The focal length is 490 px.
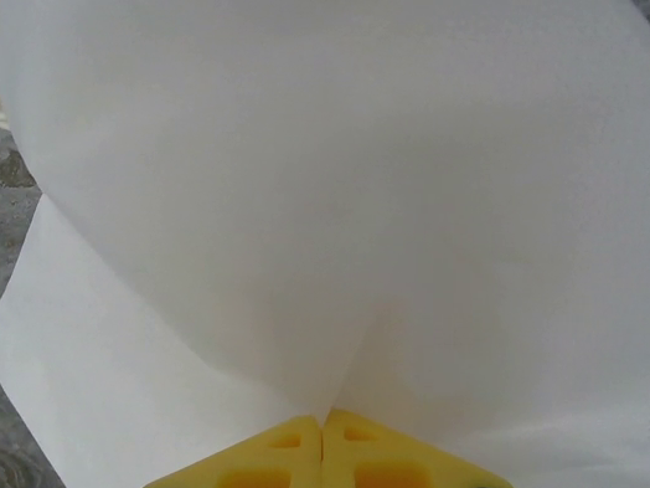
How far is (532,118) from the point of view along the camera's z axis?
0.492 feet

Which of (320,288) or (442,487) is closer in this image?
(442,487)

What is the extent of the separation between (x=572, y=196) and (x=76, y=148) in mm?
150

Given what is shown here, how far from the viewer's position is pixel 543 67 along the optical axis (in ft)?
0.504

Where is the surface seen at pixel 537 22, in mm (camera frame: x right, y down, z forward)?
(68, -71, 157)

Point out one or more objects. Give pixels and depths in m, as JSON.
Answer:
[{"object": "white paper sheet", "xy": [326, 179], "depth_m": 0.136}]

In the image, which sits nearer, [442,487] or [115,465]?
[442,487]

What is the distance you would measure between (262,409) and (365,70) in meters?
0.100

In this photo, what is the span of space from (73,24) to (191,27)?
3.4 centimetres

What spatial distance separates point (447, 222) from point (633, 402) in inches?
3.11

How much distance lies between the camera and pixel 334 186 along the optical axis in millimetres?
136

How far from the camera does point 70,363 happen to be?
145mm

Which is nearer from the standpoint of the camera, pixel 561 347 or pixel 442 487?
pixel 442 487

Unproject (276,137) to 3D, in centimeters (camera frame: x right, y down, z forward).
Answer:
(-1.4, -3.0, 13.8)

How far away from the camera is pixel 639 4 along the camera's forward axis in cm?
27.8

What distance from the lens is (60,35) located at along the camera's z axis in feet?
0.457

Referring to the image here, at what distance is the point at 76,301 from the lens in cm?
14.3

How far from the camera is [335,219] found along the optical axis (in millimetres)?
134
